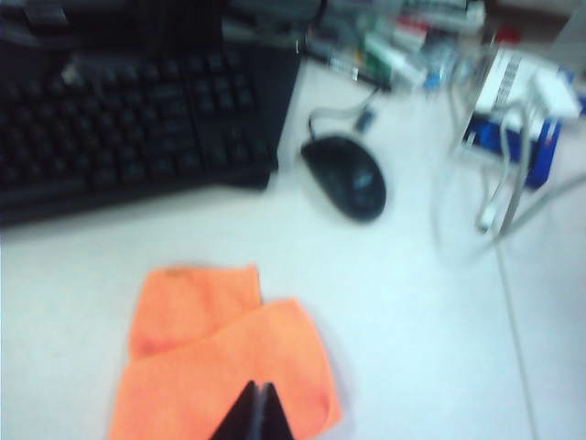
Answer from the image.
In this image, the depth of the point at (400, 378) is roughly 33.9 cm.
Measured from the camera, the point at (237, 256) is 37.9 cm away.
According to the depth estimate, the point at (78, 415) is 30.7 cm from the camera.
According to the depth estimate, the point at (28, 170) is 35.6 cm from the camera.
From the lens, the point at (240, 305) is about 34.8 cm away.
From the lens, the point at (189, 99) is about 40.1 cm away.
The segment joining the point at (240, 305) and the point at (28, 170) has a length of 21.4 cm.
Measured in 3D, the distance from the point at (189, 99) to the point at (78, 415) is 28.2 cm.
